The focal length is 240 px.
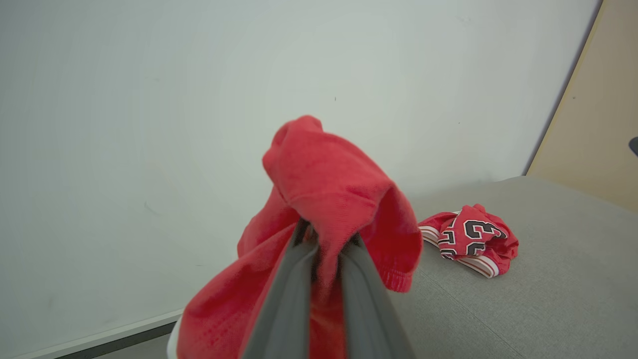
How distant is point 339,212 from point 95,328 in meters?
0.742

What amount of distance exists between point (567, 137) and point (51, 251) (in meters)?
1.937

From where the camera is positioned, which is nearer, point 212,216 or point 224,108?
point 224,108

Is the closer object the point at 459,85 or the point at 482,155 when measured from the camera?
the point at 459,85

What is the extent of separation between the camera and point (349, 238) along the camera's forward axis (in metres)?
0.084

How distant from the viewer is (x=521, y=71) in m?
0.954

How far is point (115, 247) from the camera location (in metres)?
0.479

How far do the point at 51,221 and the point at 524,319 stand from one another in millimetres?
818

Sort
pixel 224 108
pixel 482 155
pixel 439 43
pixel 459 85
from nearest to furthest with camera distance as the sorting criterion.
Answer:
pixel 224 108
pixel 439 43
pixel 459 85
pixel 482 155

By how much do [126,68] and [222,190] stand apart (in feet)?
0.899

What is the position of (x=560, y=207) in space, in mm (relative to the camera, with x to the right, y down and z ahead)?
(717, 54, 689)

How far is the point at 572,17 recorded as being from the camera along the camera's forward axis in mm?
1002

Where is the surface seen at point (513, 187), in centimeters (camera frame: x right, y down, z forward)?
(66.5, -0.6, 81.1)

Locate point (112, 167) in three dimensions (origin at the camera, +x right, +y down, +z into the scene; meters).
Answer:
(-0.365, -0.038, 0.424)

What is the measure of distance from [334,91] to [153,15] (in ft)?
1.214

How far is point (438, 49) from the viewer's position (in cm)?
69.4

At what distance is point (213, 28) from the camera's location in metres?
0.417

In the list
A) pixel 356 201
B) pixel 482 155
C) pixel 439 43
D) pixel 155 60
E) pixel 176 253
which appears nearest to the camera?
pixel 356 201

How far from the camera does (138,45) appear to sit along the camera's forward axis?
37.6 centimetres

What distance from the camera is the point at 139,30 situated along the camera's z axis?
36.9 cm

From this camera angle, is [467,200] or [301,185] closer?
[301,185]

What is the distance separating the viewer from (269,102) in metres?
0.520

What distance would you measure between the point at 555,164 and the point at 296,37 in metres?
1.485
